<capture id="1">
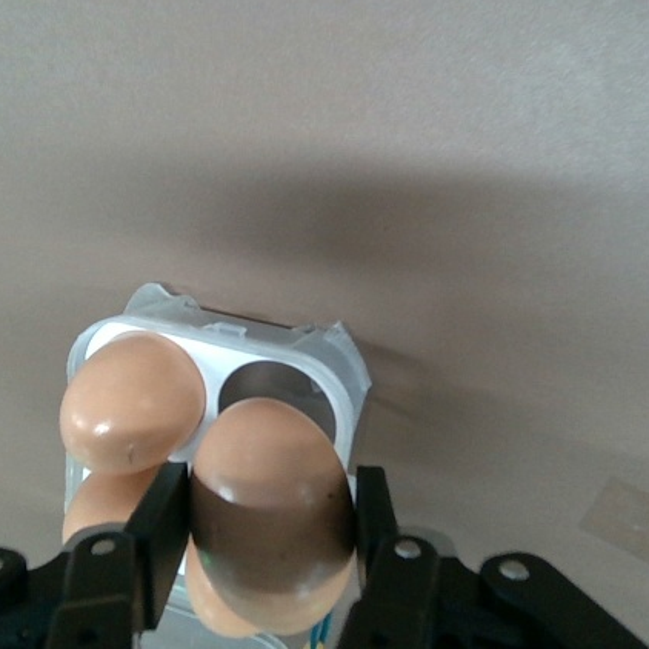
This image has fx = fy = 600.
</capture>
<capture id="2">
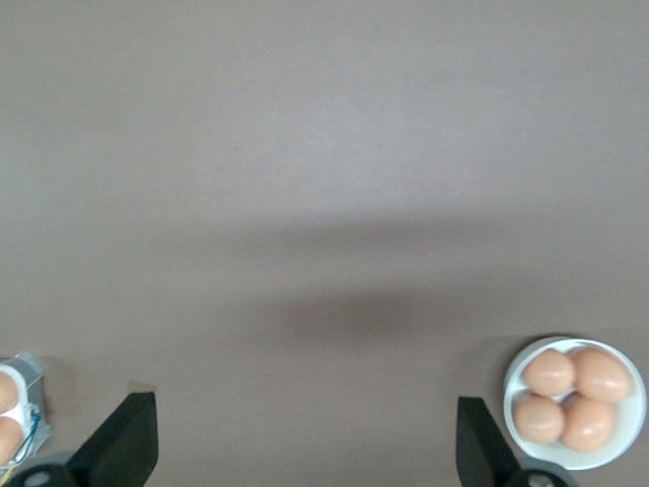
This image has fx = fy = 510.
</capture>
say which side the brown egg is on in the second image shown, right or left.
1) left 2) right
2) right
